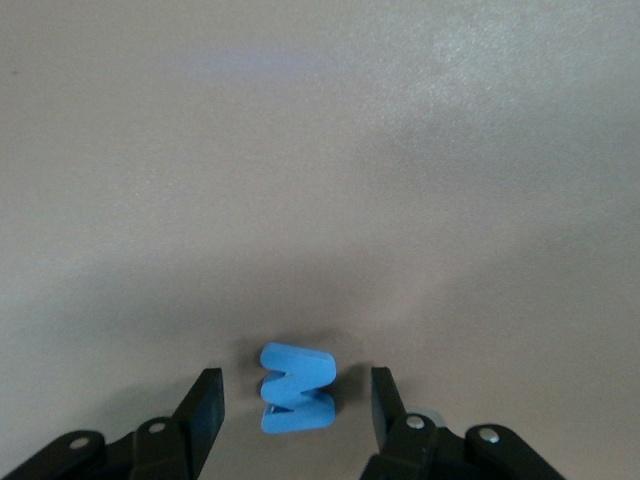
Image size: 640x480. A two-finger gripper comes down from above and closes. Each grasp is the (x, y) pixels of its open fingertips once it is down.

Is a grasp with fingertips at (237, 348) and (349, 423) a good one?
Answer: Yes

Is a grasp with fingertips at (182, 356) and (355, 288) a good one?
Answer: No

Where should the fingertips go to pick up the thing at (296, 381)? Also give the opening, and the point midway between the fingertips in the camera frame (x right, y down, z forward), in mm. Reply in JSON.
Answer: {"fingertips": [[226, 367], [372, 402]], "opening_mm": 65, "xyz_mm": [-10, 62, 168]}

